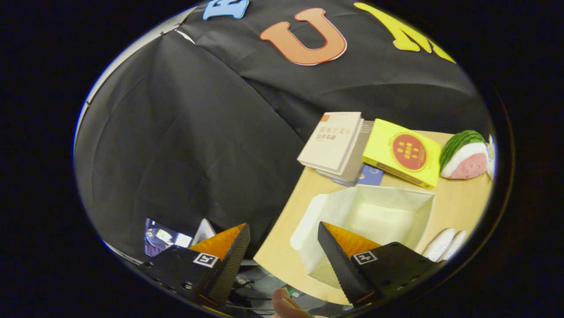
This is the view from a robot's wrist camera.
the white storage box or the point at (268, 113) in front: white storage box
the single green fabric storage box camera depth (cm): not in this picture
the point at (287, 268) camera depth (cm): 37
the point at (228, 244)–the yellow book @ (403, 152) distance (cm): 46
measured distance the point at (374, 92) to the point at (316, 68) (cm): 26
